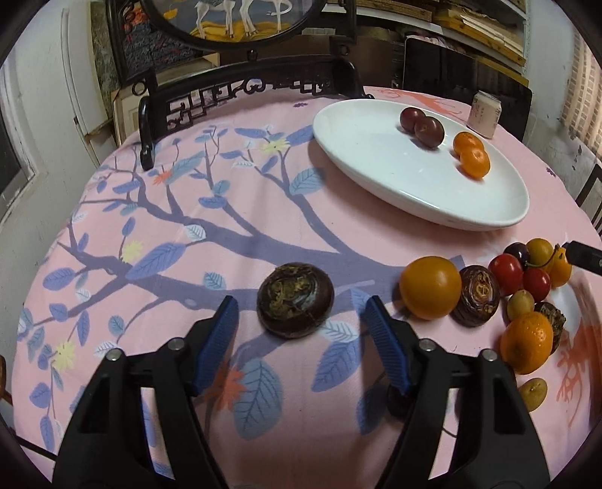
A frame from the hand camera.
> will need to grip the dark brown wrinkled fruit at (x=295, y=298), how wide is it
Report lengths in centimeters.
about 3.7 cm
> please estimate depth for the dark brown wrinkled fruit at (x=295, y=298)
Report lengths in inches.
about 4.2 in
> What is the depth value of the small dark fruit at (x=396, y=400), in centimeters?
about 8.9 cm
